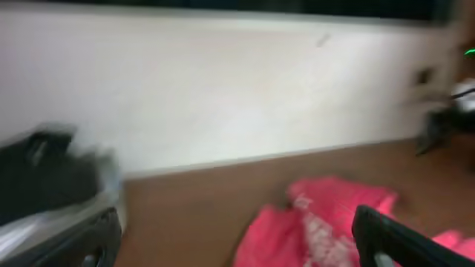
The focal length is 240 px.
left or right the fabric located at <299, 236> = right
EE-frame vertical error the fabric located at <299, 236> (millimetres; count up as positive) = -250
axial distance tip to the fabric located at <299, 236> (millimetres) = 206
